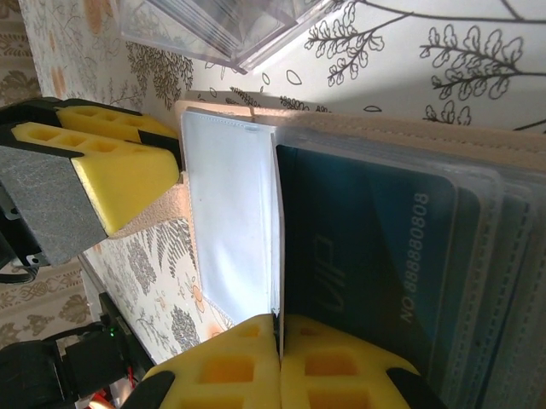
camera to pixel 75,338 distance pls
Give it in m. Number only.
0.411
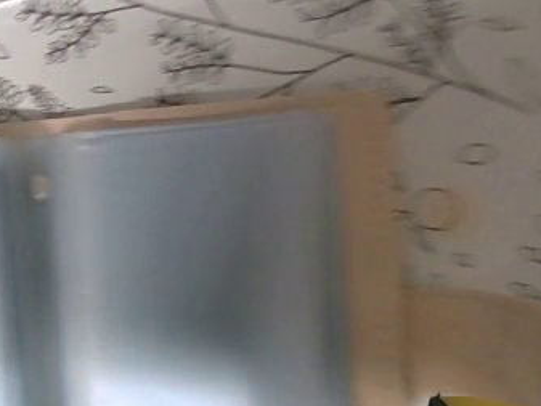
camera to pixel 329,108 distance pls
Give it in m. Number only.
0.136
